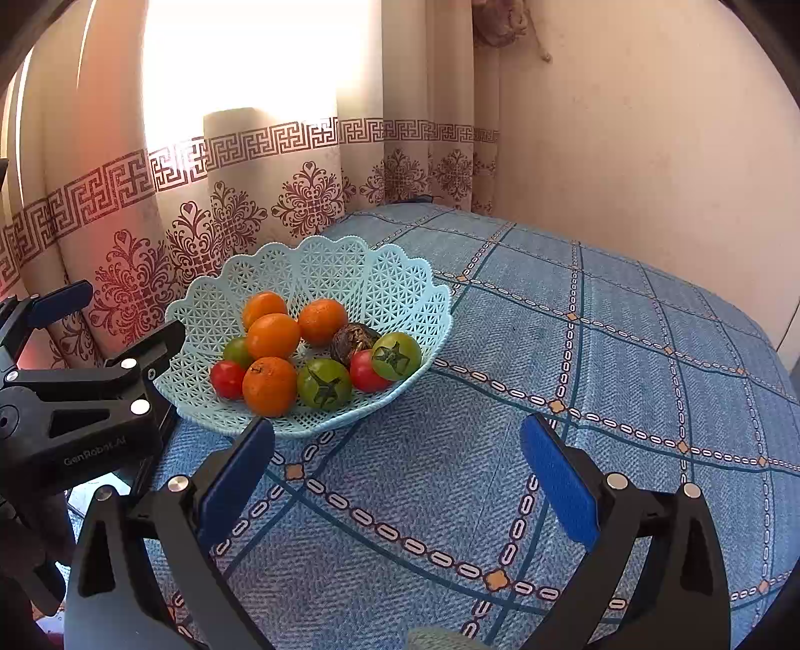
(1) Is the green tomato at [237, 353] neither left of the centre nor in the exact middle of the photo?
Solution: no
(2) If the image is rotated 180 degrees, which side of the green fruit at [395, 353] does the green tomato at [237, 353] end up on: left or right?
Solution: right
